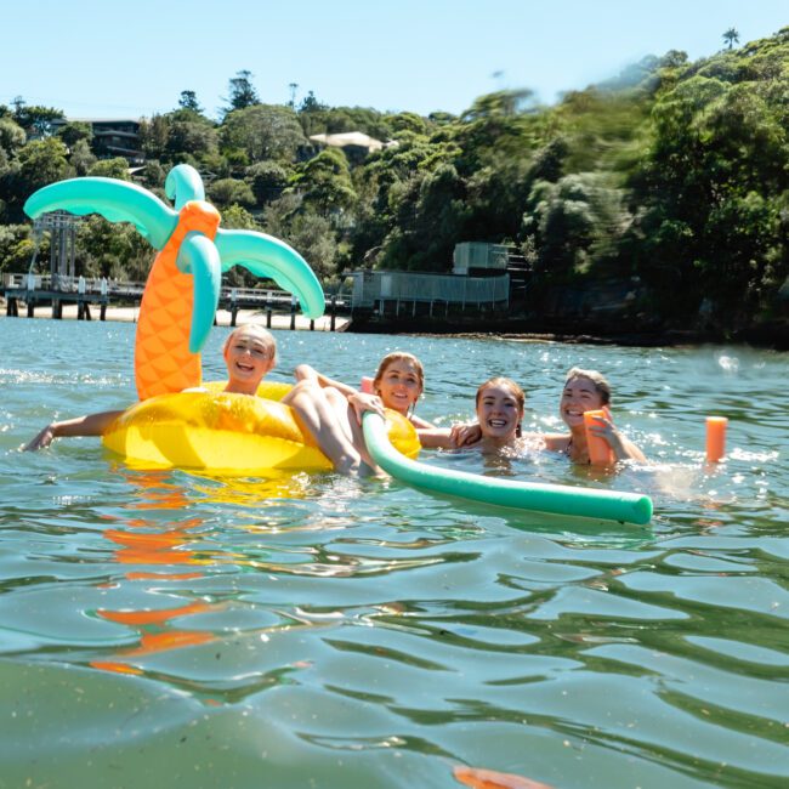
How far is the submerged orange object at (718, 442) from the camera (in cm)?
693.8
